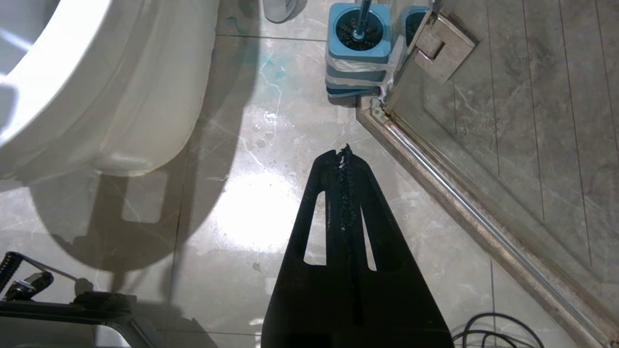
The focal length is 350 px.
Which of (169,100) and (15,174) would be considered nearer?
(15,174)

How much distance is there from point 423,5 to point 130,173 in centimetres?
58.3

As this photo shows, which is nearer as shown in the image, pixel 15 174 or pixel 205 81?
pixel 15 174

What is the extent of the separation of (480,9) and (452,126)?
0.638 ft

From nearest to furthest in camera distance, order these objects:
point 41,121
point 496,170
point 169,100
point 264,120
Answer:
point 41,121, point 496,170, point 169,100, point 264,120

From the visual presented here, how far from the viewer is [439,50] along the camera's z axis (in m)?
0.422

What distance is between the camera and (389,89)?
0.606 metres

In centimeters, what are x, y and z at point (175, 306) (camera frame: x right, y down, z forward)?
(-24.3, 24.0, 62.8)

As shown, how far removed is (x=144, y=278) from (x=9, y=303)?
0.223 meters

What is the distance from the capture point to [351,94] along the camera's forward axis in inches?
26.87

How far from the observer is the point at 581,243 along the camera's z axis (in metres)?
0.476

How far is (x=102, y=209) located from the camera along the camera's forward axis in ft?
2.206

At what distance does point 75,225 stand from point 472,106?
71.7 cm

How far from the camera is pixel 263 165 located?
2.274ft

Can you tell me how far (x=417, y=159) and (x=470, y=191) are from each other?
104mm

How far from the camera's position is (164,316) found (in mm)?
623

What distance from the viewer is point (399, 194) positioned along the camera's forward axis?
26.42 inches

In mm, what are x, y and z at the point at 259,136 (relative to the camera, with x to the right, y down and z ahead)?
(-100, -76, 707)

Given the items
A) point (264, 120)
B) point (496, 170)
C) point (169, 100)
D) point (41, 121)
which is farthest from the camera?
point (264, 120)

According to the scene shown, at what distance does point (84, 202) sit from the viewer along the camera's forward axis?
2.215ft

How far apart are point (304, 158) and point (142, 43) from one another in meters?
0.367

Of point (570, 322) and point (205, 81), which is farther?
point (205, 81)

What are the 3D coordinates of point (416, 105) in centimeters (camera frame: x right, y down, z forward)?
(16.8, -10.9, 55.8)
